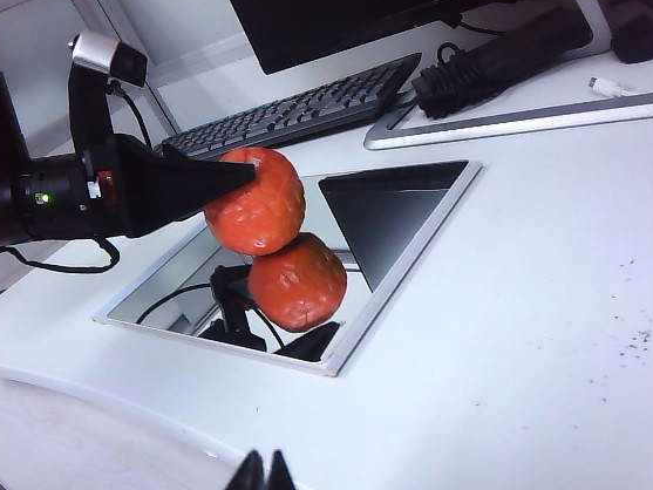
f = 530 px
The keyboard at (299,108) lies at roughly 0.63 m from the camera.
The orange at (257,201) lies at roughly 0.35 m from the camera.
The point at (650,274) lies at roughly 0.23 m from the camera.
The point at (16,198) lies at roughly 0.32 m from the camera.
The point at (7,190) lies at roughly 0.32 m from the camera.
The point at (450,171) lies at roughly 0.38 m from the camera.
